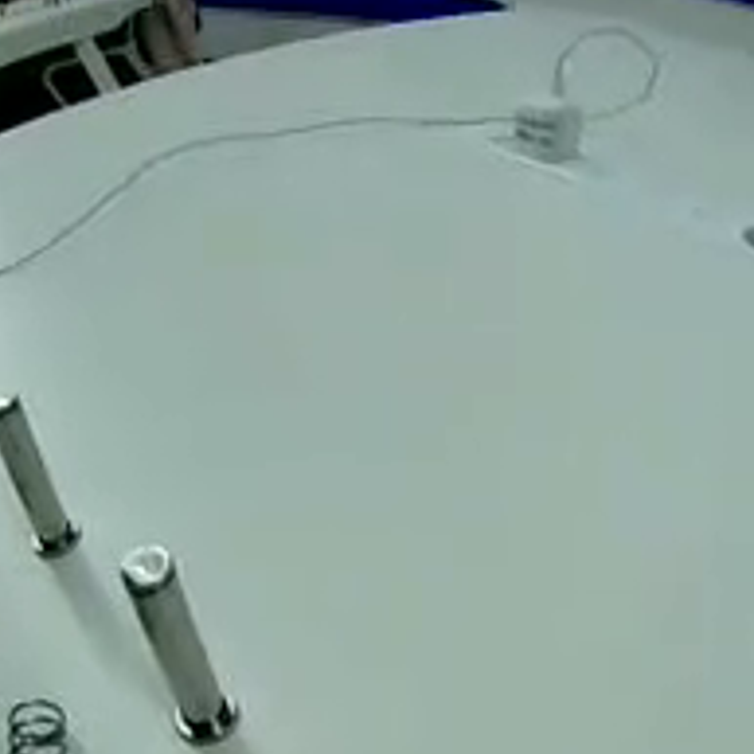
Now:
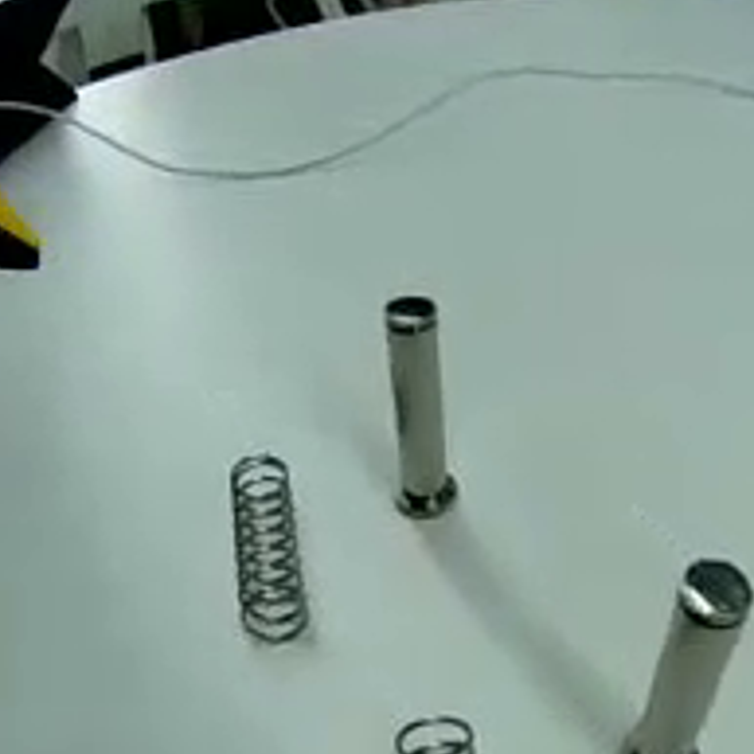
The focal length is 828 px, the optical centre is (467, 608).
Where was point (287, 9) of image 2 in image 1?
[63, 83]
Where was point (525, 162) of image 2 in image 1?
[194, 232]
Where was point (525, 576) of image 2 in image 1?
[126, 593]
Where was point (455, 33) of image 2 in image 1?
[154, 111]
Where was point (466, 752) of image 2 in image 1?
[72, 732]
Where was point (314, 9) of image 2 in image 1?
[87, 81]
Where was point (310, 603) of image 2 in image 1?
out of view
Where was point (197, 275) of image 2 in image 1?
out of view
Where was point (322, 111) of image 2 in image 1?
[37, 209]
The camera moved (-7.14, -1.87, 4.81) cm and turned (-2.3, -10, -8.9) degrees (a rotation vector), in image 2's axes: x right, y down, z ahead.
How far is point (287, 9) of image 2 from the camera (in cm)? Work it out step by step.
Same point in image 1: (63, 83)
Lens distortion: too large to triangulate
Estimated depth ≈ 176.0 cm
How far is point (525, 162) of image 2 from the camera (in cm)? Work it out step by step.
Same point in image 1: (194, 232)
Lens distortion: too large to triangulate
Estimated depth ≈ 36.2 cm
